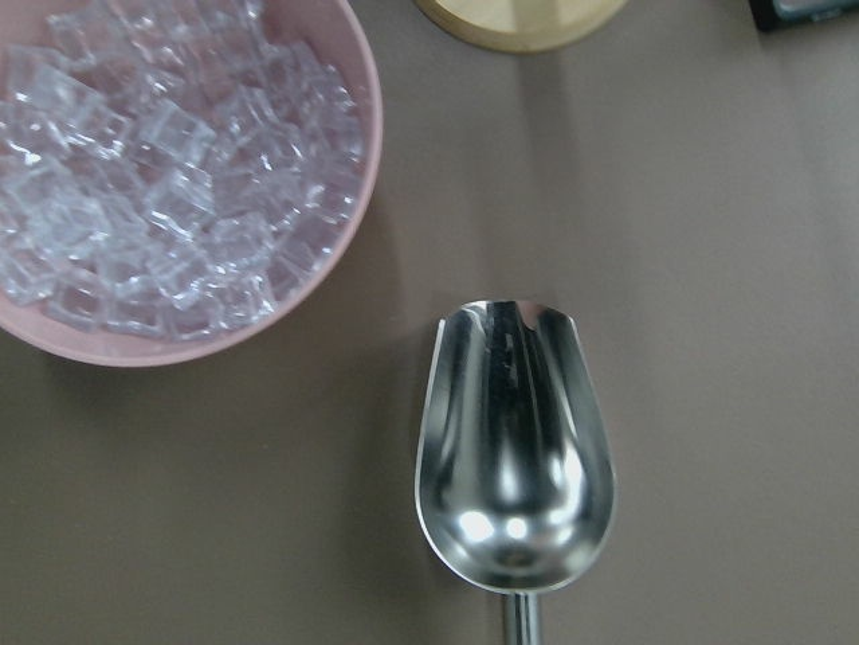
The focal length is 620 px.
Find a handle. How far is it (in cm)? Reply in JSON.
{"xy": [520, 605], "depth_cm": 35.0}
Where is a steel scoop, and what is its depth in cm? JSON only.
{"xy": [514, 477], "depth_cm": 34.4}
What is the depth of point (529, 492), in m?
0.342
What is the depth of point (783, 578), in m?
0.367
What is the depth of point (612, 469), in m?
0.345
